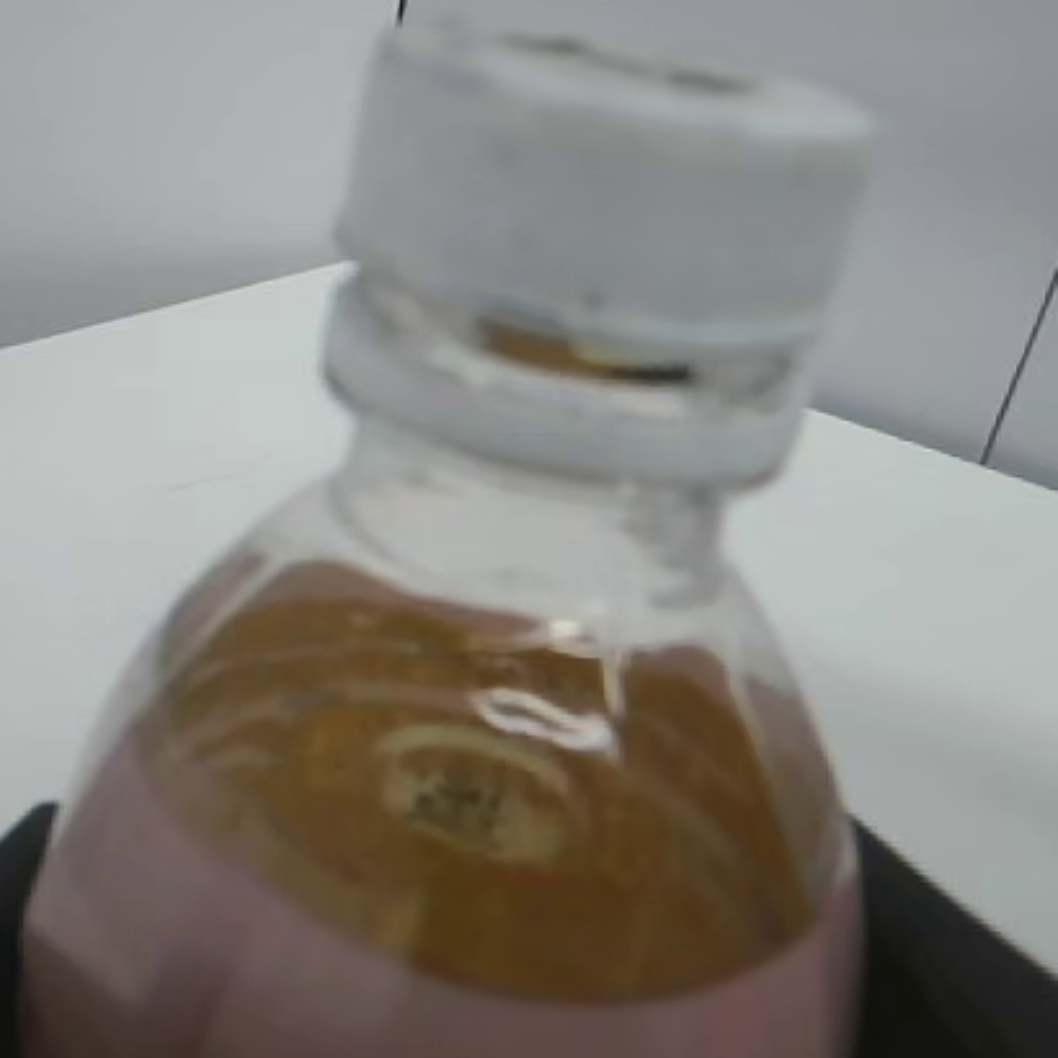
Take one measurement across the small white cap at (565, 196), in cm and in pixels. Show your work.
True span: about 29.2 cm
Edges: (355, 159), (843, 246)
Span in pixels = sqrt((843 - 355)^2 + (246 - 159)^2) = 496 px
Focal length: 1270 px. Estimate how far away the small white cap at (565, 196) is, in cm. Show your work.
Distance = focal length * true span / span in pixels = 1270 * 29.2 / 496 = 74.8 cm
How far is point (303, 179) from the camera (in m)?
0.782
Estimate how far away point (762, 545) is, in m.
0.537
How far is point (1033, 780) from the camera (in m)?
0.413
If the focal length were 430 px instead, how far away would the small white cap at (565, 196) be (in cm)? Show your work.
Distance = focal length * true span / span in pixels = 430 * 29.2 / 496 = 25.3 cm
